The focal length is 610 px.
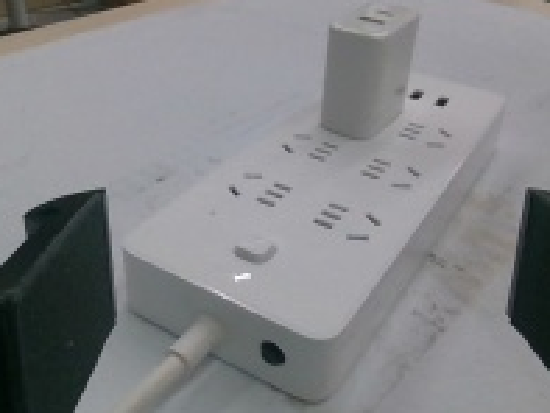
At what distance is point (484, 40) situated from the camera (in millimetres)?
494

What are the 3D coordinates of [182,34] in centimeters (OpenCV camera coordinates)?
(-7.2, -13.4, 47.7)

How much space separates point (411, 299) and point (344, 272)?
4.7cm

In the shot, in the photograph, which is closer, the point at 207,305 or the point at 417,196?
the point at 207,305

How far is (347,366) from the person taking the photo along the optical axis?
0.660ft

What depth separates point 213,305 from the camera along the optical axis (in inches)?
7.72

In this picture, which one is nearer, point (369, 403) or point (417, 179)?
point (369, 403)

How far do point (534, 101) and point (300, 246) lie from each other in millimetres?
258

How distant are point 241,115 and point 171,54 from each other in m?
0.111

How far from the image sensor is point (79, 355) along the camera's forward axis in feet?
0.304

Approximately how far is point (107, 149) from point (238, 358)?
0.169m

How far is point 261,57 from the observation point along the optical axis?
44.6cm

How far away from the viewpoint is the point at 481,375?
0.687ft

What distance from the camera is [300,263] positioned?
0.209 m

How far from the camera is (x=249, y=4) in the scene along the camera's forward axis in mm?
551

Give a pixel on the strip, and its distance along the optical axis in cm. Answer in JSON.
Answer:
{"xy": [325, 224], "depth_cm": 22.8}

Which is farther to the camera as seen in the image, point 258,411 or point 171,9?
point 171,9

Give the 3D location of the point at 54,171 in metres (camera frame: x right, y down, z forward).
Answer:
(-0.113, -0.018, 0.307)
